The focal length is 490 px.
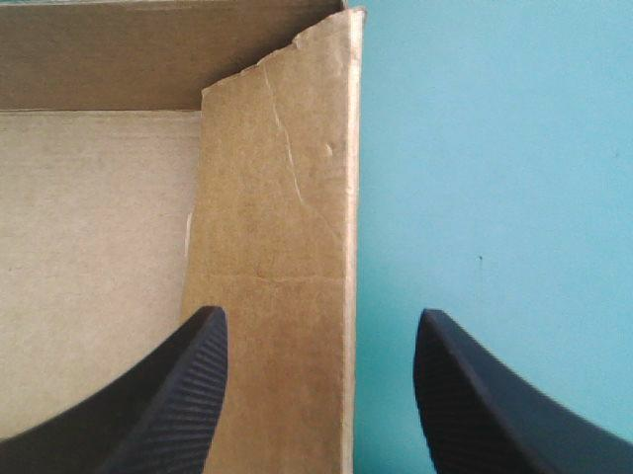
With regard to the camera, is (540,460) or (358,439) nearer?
(540,460)

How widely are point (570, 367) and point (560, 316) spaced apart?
25 millimetres

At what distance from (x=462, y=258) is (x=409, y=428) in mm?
88

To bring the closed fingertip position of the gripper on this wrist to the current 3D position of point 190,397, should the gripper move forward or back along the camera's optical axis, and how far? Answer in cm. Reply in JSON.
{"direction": "back", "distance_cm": 3.0}

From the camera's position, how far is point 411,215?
0.254 meters

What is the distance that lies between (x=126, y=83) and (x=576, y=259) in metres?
0.230

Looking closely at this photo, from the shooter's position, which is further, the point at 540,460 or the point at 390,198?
the point at 390,198

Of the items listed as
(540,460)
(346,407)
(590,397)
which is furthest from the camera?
(590,397)

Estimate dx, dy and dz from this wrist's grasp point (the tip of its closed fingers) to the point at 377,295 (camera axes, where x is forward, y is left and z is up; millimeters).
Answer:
(129, -30, -10)

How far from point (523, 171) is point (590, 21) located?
8.8 centimetres

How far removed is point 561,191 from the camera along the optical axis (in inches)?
9.80

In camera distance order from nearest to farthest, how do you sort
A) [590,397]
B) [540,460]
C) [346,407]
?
[540,460], [346,407], [590,397]

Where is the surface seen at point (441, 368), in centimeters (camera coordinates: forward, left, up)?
(10.1, -2.6, -3.2)

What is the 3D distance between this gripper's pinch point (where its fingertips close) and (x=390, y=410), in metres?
0.143

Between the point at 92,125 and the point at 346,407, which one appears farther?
the point at 92,125

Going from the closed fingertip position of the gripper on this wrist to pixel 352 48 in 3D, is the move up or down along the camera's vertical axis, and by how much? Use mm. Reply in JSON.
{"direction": "up", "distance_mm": 79}

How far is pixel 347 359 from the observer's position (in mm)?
128

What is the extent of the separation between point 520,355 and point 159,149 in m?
0.213

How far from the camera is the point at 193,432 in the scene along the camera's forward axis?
0.095 meters

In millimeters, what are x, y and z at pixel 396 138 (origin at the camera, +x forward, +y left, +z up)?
(259, -43, 40)

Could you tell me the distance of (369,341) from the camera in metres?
0.249

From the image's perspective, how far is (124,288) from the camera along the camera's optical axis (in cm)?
25.5

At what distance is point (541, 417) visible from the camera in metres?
0.076

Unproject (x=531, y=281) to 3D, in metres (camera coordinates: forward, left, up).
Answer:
(0.245, -0.108, -0.034)

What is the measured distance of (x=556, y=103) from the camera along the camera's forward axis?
254 millimetres

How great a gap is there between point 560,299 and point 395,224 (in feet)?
0.289

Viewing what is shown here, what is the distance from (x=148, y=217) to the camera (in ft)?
0.851
